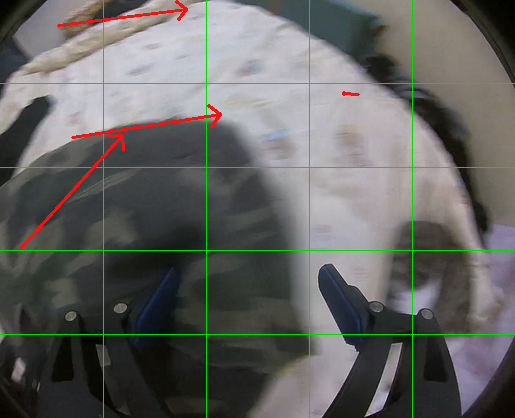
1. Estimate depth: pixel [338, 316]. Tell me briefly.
Its depth is about 8.0 cm.
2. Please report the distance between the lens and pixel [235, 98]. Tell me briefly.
Its depth is about 28.2 cm.
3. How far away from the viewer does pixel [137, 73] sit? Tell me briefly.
The camera is 29.9 cm from pixel [137, 73].
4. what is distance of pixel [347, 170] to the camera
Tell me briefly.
Estimated at 22.6 cm.
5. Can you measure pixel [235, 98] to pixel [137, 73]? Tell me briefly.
It comes to 25.5 cm.
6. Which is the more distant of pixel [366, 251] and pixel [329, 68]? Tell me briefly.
That's pixel [329, 68].
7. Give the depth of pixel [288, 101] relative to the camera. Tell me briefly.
Roughly 27.5 cm from the viewpoint.
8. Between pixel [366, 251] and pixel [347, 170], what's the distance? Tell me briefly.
Best guess: 10.3 cm.
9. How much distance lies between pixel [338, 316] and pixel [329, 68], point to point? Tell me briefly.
Around 42.1 cm, point to point.
